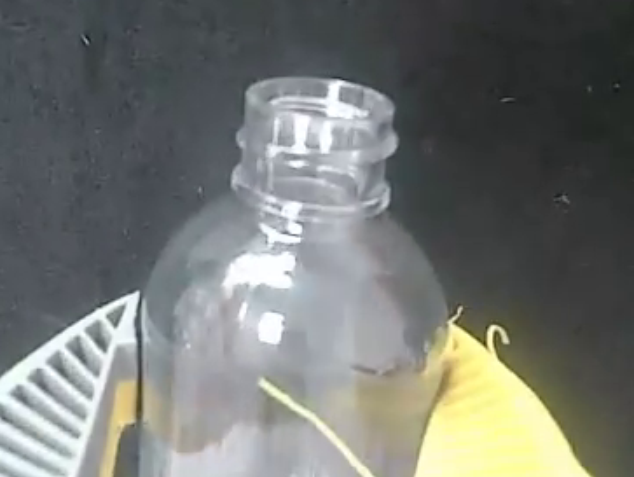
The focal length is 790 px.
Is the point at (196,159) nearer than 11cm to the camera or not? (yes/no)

No

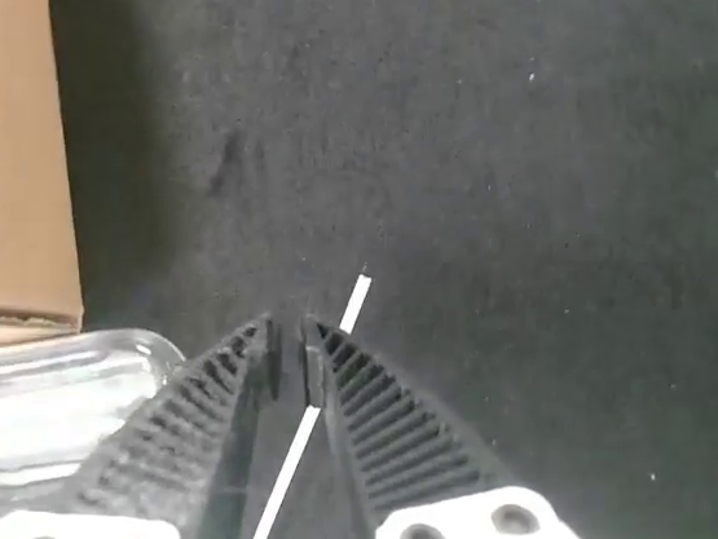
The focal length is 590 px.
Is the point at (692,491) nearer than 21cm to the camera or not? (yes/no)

Yes

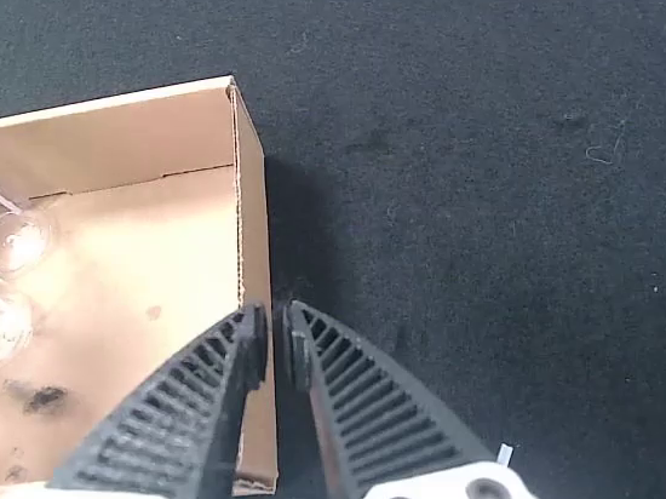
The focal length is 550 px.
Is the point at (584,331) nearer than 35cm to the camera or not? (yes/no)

Yes

